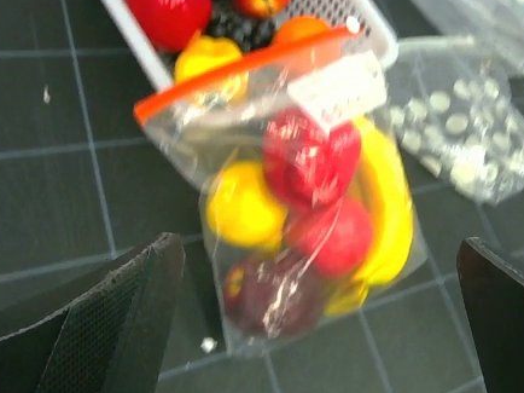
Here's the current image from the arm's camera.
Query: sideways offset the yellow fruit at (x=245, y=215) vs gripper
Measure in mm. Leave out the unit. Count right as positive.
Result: -63
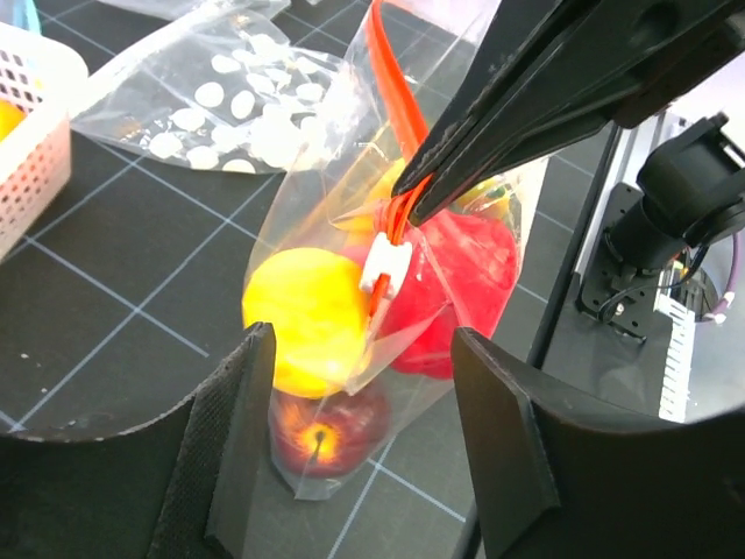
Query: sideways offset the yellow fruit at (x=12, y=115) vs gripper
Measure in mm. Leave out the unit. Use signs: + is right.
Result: -265
